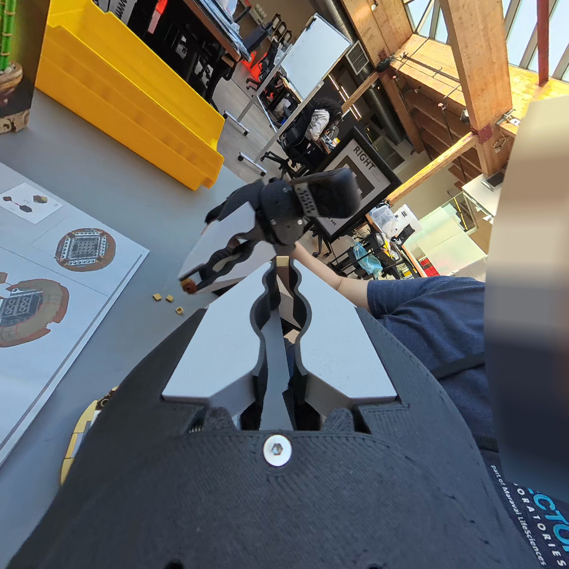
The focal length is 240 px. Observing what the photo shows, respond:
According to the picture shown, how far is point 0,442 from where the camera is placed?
16.0cm

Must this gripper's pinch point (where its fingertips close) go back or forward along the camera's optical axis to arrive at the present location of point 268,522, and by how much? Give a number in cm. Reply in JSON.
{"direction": "back", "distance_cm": 11.2}

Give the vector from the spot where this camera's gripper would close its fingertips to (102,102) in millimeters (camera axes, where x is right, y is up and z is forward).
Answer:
(-281, 267, 216)

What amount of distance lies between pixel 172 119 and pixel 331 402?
0.491 metres

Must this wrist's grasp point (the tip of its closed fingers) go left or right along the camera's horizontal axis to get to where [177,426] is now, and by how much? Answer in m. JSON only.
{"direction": "left", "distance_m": 0.025}

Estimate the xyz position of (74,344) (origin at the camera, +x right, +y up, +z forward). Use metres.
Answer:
(-0.198, -0.057, 0.225)

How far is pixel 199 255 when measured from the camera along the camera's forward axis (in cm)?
21.5

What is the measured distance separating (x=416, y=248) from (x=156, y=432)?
220.72 inches

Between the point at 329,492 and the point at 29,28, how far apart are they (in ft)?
1.400

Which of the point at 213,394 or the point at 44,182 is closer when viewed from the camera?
the point at 213,394

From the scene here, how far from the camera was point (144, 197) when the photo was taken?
1.291 feet

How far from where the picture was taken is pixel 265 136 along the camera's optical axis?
430.5 cm

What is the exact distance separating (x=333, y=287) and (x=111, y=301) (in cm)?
39.2

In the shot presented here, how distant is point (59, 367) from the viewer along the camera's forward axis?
209 mm

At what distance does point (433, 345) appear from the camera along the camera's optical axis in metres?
0.367

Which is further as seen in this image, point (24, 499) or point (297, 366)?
point (24, 499)

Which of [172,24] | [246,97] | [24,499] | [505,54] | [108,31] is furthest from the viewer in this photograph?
[246,97]

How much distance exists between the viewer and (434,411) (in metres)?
0.060

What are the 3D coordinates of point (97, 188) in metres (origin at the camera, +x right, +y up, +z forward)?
(-0.263, 0.135, 0.337)

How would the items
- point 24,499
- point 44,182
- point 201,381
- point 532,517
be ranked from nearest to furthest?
1. point 201,381
2. point 24,499
3. point 532,517
4. point 44,182

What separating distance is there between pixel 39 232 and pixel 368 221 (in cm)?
261.2

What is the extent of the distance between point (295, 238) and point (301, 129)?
3378mm

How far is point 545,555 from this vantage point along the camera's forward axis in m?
0.207

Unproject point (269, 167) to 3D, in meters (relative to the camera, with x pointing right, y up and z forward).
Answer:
(-0.216, 1.719, 3.510)

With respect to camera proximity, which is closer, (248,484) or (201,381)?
(248,484)

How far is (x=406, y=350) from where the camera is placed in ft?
0.256

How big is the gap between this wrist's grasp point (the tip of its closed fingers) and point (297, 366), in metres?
0.088
